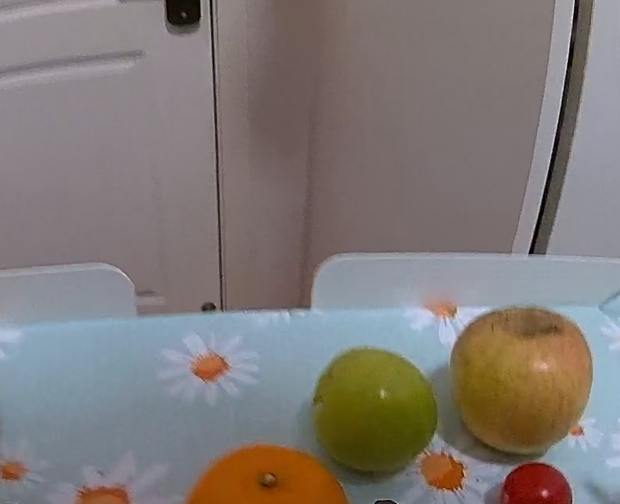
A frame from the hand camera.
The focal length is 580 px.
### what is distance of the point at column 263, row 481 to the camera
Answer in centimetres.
18.2 cm.

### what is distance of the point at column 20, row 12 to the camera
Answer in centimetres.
97.5 cm.

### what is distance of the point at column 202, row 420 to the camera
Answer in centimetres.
27.0 cm.

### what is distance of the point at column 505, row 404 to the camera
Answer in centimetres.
24.1 cm.

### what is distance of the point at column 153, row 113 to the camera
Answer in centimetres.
113.3 cm.

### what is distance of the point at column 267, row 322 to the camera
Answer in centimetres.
33.8 cm.

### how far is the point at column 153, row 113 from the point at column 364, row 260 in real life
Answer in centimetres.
90.3 cm.

